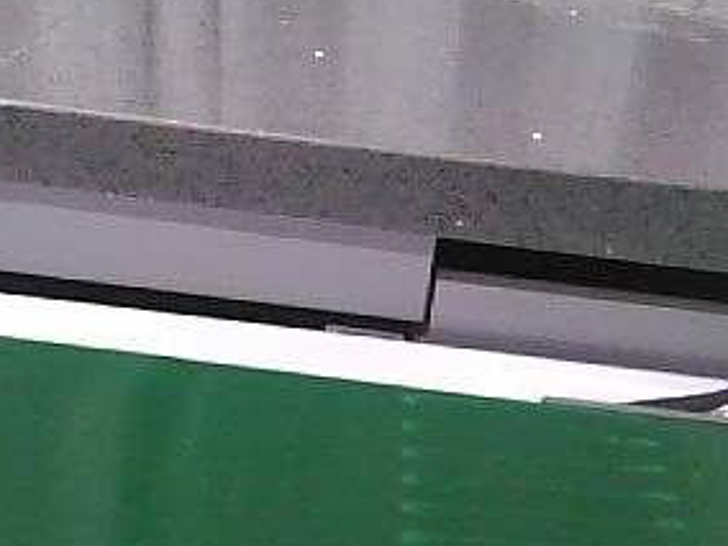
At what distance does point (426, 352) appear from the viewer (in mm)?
598

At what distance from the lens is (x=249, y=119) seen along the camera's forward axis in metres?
0.58

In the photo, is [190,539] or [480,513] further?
[480,513]

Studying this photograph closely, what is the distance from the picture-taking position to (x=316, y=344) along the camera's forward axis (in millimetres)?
589

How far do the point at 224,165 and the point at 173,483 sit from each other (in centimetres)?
24.5

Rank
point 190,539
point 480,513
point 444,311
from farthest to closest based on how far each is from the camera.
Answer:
point 444,311, point 480,513, point 190,539

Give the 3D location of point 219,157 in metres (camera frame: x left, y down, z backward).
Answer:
(0.065, -0.052, -0.564)

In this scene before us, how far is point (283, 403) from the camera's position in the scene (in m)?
0.39

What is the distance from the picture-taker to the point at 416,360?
588 mm

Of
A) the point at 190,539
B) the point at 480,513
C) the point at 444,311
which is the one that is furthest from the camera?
the point at 444,311

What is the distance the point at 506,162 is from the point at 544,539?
0.26 m

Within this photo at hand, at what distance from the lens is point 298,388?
0.40 metres

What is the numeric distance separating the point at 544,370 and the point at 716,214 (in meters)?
0.10

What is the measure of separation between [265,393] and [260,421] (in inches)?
0.70

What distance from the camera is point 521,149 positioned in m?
0.59

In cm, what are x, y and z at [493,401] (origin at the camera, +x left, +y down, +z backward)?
(-4.2, 4.2, -40.8)

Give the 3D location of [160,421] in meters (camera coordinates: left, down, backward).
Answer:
(0.061, 0.044, -0.373)

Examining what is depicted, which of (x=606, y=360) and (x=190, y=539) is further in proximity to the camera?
(x=606, y=360)

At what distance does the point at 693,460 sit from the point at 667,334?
224 millimetres

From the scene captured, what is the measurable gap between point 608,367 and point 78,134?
273 millimetres

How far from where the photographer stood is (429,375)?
1.888 feet

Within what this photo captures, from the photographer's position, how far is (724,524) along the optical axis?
359mm
